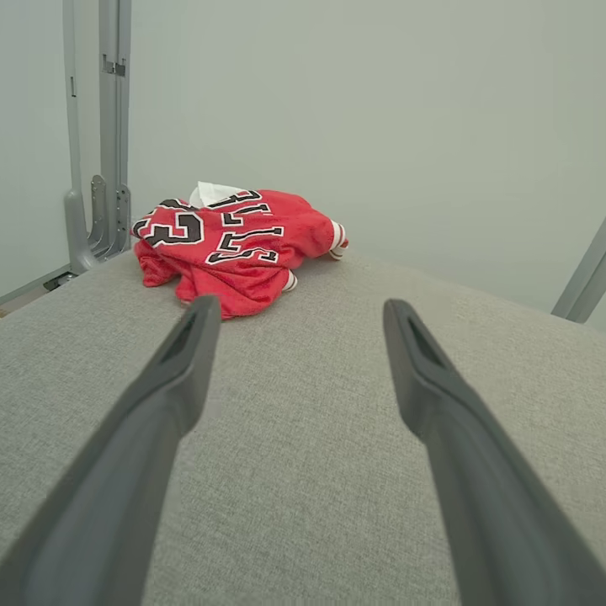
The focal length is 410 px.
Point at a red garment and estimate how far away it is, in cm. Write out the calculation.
Location: (234, 245)
Edge pixels: (141, 266), (347, 241)
Apparent span = √((347 − 141)² + (266 − 241)²) = 208 px
Actual span ≈ 20.2 cm
Distance from the camera = focal length × actual span ÷ apparent span = 410 × 20.2 ÷ 208 = 39.8 cm
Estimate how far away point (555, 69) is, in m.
0.569
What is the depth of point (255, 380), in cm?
28.2
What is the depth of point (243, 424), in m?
0.250
